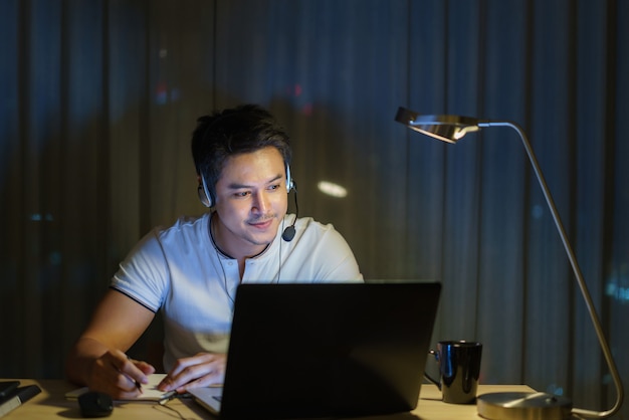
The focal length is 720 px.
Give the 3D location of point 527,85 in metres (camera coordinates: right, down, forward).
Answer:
(0.75, -0.44, 2.54)

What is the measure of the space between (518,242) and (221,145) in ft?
3.77

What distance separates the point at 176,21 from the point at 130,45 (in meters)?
0.18

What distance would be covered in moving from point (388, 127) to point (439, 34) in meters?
0.37

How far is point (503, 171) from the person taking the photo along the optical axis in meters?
2.55

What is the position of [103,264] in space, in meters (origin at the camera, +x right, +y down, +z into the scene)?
(-0.73, 0.19, 2.49)

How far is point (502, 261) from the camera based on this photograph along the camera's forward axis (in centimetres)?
256

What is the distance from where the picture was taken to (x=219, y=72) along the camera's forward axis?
2.50 m

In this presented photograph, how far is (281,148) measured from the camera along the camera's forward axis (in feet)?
6.85

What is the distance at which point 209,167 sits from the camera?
205cm

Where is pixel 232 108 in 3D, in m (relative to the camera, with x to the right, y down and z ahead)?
(-0.28, -0.35, 2.51)

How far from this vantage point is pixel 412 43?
2.54 meters

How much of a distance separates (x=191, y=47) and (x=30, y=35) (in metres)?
0.54

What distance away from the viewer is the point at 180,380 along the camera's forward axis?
1.50 metres

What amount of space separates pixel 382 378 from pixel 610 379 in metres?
1.56

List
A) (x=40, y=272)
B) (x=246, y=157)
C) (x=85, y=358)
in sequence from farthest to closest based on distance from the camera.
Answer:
(x=40, y=272)
(x=246, y=157)
(x=85, y=358)

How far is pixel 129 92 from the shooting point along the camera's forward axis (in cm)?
249

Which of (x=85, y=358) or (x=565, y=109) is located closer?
(x=85, y=358)

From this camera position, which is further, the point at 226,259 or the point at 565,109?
the point at 565,109

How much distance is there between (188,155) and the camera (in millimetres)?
2518

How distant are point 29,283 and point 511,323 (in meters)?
1.68

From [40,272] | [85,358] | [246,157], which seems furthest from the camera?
[40,272]

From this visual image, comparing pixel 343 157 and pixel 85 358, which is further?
pixel 343 157
